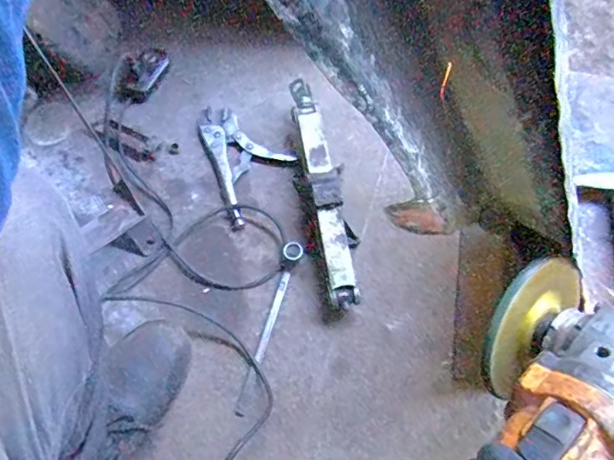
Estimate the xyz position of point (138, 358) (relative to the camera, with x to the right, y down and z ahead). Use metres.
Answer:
(-0.217, 0.166, 0.645)

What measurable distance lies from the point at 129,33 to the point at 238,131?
0.233 meters

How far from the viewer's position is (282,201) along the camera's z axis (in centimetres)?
79.2

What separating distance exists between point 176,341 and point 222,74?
0.465m

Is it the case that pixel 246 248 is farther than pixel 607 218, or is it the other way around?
pixel 246 248

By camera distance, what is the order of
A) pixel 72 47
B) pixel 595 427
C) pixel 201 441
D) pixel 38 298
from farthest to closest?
1. pixel 72 47
2. pixel 201 441
3. pixel 38 298
4. pixel 595 427

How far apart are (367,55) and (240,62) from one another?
75.6cm

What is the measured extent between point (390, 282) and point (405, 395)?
16.3 centimetres

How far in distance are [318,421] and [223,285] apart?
237 millimetres

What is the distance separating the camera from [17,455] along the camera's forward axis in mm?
309

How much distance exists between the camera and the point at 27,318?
30.2 cm

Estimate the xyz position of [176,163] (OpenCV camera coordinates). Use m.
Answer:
(-0.209, -0.107, 0.807)

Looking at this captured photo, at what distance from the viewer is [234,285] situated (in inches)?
29.48

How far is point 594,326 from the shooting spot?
277 millimetres

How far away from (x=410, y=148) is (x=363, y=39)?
5.8 centimetres

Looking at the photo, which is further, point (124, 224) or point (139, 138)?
point (139, 138)

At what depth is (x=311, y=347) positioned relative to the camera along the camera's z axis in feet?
2.372

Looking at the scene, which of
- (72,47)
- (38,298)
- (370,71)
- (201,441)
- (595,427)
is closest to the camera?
(370,71)

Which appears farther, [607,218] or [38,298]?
[607,218]

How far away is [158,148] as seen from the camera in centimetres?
80.8

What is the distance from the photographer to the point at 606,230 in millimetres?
525

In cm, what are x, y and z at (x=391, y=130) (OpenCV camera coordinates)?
(3.2, -3.8, 19.0)

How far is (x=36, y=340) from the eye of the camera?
30.9cm
